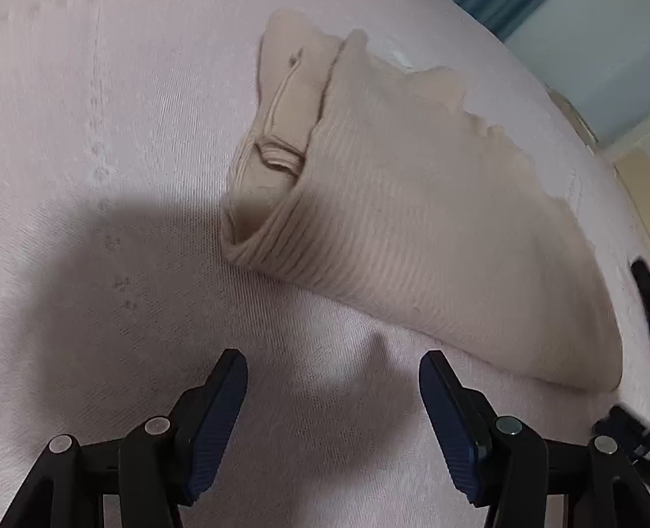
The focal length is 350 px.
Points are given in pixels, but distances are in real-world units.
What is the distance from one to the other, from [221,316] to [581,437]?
0.30 m

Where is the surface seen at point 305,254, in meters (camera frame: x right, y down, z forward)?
(-0.008, -0.004, 0.142)

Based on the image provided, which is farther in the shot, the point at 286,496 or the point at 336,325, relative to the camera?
the point at 336,325

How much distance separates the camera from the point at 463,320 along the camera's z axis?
0.17 metres

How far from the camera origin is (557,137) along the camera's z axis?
2.196 feet

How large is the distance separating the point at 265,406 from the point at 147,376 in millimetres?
44

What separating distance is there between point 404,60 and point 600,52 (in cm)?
220.2

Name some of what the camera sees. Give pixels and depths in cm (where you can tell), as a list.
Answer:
- pink bedspread (54, 127): 12.1 cm
- beige ribbed knit garment (396, 190)

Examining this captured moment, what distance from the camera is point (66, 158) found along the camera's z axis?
0.393 feet

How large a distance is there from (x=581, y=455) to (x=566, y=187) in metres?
0.58

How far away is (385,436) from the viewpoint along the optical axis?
137 millimetres

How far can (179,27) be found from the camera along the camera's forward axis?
0.634 feet

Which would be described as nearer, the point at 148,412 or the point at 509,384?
the point at 148,412

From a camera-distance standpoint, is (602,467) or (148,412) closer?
(602,467)

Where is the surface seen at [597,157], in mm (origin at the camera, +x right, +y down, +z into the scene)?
(1148, -458, 1115)

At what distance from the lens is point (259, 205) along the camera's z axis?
0.15 metres

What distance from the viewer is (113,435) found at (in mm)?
90

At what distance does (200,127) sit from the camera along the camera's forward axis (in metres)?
0.16
